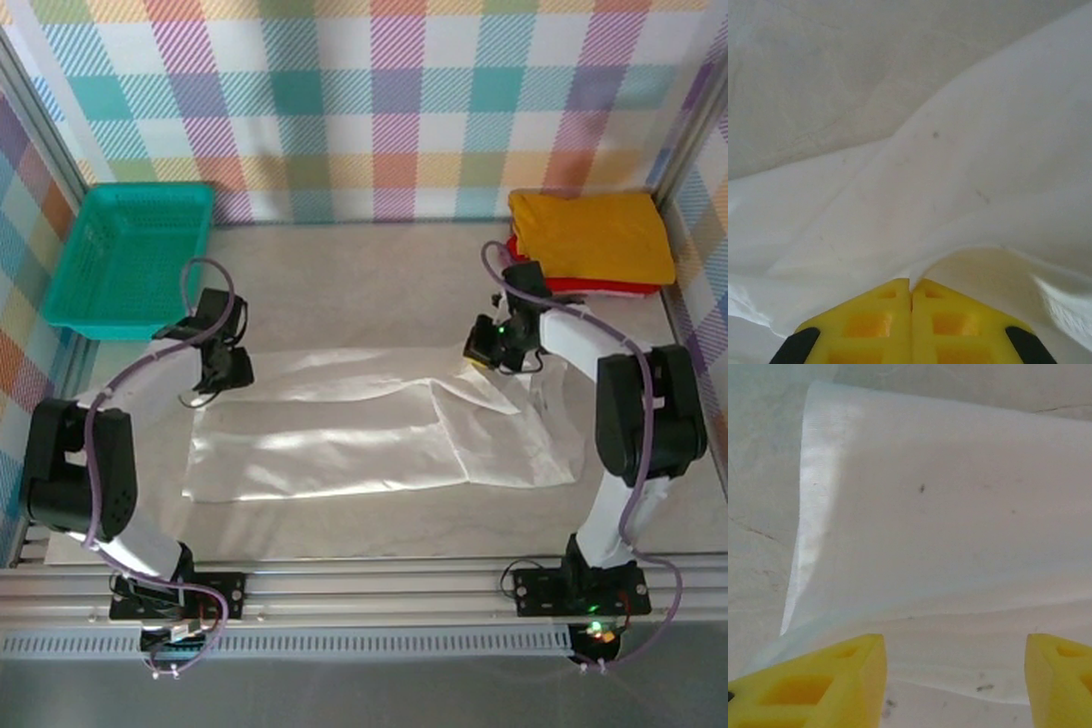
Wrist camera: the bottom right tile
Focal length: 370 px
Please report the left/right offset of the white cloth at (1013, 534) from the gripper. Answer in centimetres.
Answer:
2.4 centimetres right
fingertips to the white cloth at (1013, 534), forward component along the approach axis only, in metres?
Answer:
about 0.061 metres
